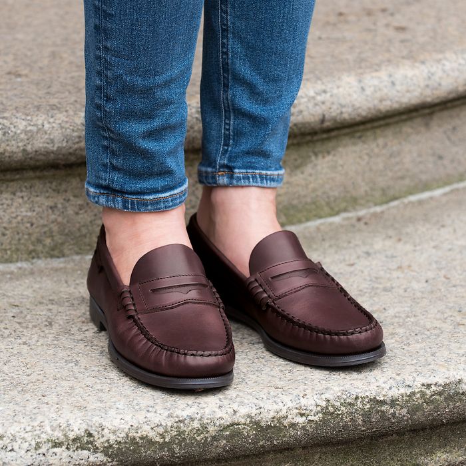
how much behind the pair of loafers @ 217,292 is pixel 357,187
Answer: 0.404 meters.
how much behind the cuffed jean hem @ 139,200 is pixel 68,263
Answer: 0.292 meters.
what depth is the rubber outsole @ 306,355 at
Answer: 1.036 meters.
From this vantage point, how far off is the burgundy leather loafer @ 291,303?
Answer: 1.051 meters.
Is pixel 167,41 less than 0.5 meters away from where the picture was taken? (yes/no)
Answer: No.
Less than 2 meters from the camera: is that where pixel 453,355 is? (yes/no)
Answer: Yes.
